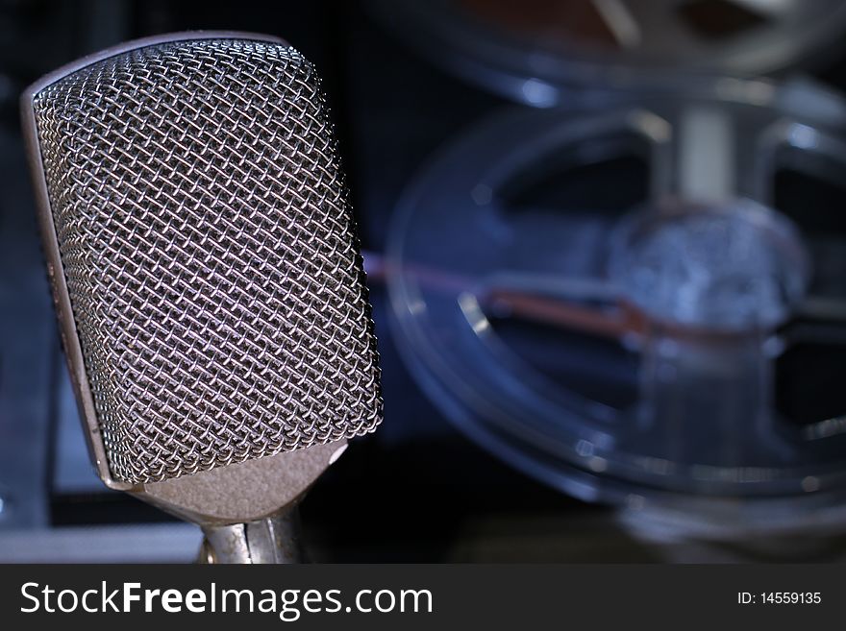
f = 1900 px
In the real world, how wide is the microphone located at (207, 278), in inches? Answer: 2.1 inches
